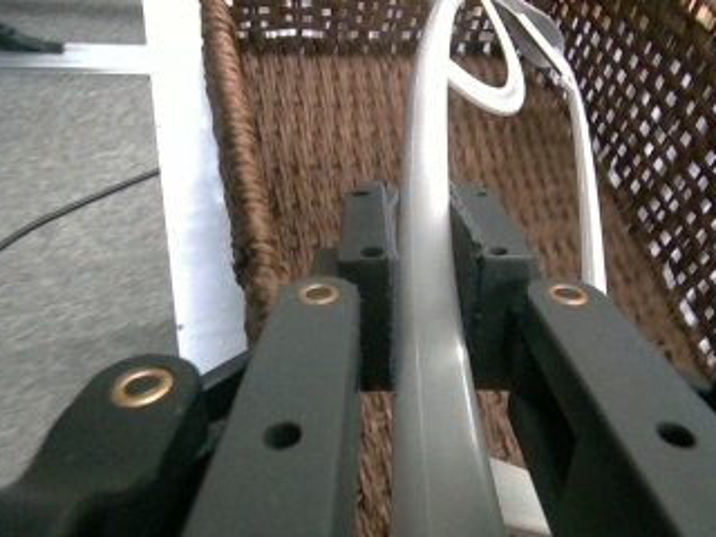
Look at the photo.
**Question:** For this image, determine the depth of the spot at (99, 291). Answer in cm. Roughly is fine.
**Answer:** 91 centimetres from the camera.

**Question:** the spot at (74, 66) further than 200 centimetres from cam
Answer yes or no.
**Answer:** No.

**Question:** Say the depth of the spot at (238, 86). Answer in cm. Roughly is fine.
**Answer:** It's roughly 15 centimetres from the lens.

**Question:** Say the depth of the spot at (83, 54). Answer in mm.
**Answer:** Roughly 1174 millimetres.

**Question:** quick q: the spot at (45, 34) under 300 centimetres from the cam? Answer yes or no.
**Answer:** Yes.

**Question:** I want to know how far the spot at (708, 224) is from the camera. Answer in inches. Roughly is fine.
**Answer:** 10 inches.

